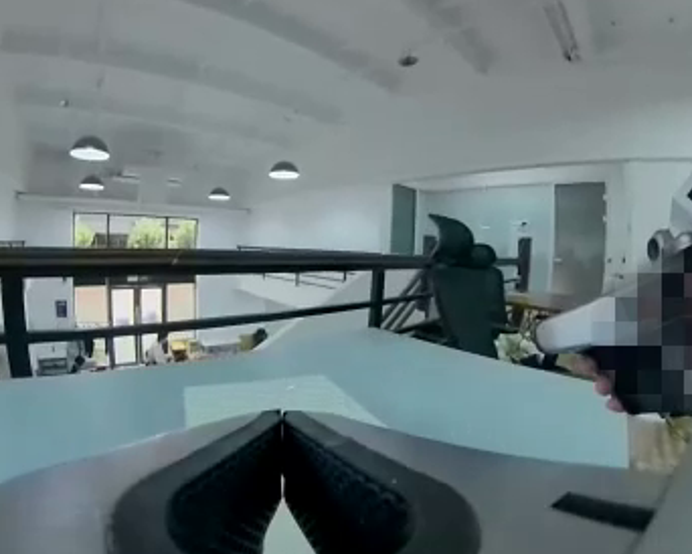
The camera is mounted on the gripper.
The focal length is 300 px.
Operator: The box located at <255, 403> further away than pixel <529, 98>?
[A] Yes
[B] No
Robot: B
Operator: Tell me how far into the scene pixel <527, 284> sits, measured from the camera.
[A] 1.84 meters
[B] 5.17 meters
[C] 2.60 meters
[D] 3.67 meters
Robot: D
Operator: Depth order question: does pixel <94, 124> come after pixel <5, 324> going away from the camera?
[A] No
[B] Yes
Robot: B
Operator: Check if pixel <257, 15> is closer to camera than pixel <245, 191>.
[A] Yes
[B] No
Robot: A
Operator: Where along the depth axis is pixel <19, 304>, counting from the camera?
[A] 0.50 meters
[B] 0.34 meters
[C] 1.14 meters
[D] 0.76 meters
Robot: A
Operator: Estimate, in the real 3D scene, the distance from pixel <245, 191> to the box located at <255, 403>.
[A] 3.90 meters
[B] 14.62 meters
[C] 2.01 meters
[D] 7.55 meters
Robot: D
